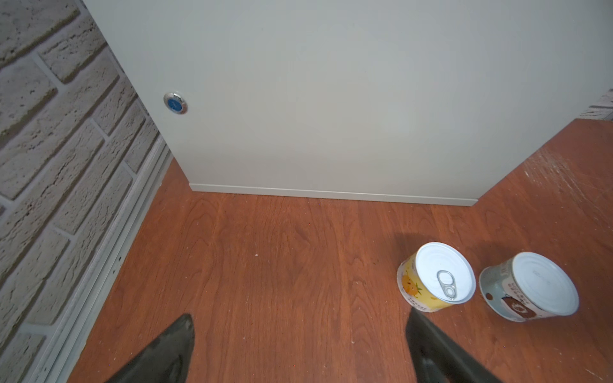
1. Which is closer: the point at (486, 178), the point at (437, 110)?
point at (437, 110)
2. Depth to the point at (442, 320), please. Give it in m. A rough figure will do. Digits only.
0.31
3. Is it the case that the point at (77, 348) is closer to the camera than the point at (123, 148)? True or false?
True.
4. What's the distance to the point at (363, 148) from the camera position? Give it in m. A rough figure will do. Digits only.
0.31
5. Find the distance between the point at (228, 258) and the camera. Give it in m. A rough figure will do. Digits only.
0.34
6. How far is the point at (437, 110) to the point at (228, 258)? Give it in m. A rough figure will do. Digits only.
0.35
